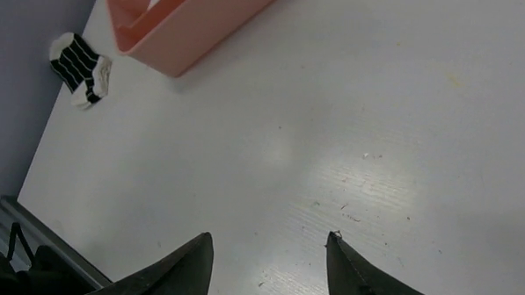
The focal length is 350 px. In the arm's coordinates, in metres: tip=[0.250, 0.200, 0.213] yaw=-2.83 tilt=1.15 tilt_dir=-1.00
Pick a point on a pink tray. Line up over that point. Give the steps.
Pink tray: pixel (169, 35)
Spot straight below the gripper: (382, 259)
Error right in the image ≈ -0.227 m
Error up in the image ≈ 0.272 m
Image right, in the arm's axes = (cos(yaw), sin(yaw)) = (cos(-2.83), sin(-2.83)) = (-0.952, -0.307)
Image up, in the arm's axes = (-sin(yaw), cos(yaw)) = (0.307, -0.952)
Move = error right * image right + error up * image up = -0.227 * (-0.952, -0.307) + 0.272 * (0.307, -0.952) = (0.300, -0.189) m
New position = tip + move = (0.250, 0.200) + (0.300, -0.189) = (0.550, 0.011) m
Length of the move = sqrt(0.300^2 + (-0.189)^2) = 0.355 m
Lined up before moving (within 0.02 m)? 0.355 >= 0.02, so no
